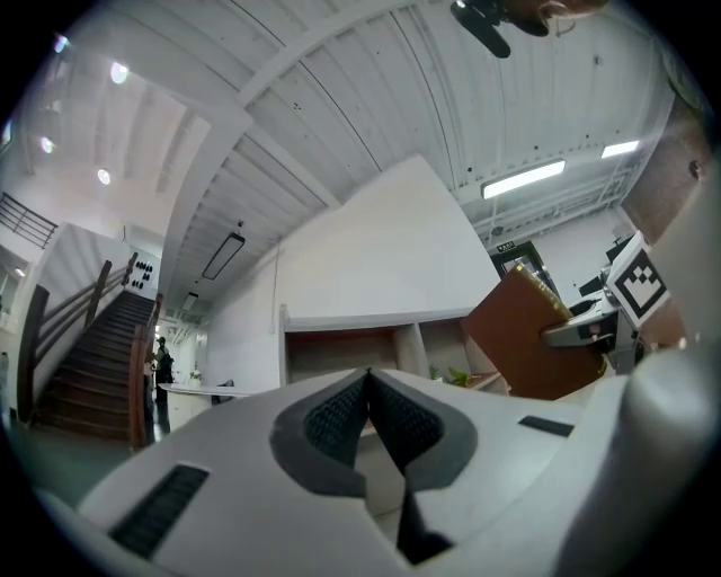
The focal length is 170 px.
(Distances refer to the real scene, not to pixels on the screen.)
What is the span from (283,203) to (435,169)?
1700 millimetres

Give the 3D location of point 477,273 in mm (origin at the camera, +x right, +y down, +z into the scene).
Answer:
(617, -72, 826)

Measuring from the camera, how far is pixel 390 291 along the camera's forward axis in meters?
1.07

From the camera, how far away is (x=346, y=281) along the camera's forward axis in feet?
4.23

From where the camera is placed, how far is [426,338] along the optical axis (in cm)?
53.8

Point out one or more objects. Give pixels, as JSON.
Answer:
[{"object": "book", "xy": [524, 344]}]

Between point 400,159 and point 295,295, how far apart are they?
1.69 metres

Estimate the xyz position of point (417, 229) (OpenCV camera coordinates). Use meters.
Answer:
(0.368, -0.392, 1.104)

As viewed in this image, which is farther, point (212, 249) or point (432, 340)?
point (212, 249)

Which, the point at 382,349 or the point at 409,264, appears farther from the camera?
the point at 409,264

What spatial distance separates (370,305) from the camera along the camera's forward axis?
3.660ft

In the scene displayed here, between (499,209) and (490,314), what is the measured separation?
2.87 m

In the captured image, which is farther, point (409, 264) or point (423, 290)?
point (409, 264)

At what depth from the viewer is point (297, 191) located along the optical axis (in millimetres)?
1593

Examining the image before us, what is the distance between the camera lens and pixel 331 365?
42.3cm

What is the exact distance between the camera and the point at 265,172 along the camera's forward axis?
1326 millimetres

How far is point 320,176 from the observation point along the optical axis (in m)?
1.48

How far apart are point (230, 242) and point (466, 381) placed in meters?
2.22
